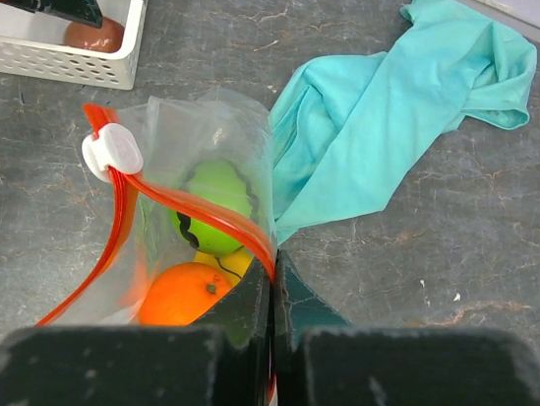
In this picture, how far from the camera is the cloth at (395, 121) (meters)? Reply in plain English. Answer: It's roughly 0.432 meters from the lens.
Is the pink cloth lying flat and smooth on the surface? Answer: The cloth is turquoise, not pink, and it's bunched and folded rather than flat.
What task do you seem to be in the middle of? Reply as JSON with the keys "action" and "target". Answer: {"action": "handling, perhaps opening or closing", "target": "clear zip bag"}
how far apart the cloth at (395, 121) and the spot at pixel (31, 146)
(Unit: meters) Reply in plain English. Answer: I'd say 0.393 meters.
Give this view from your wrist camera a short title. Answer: Gripper at a Bag of Toy Fruit
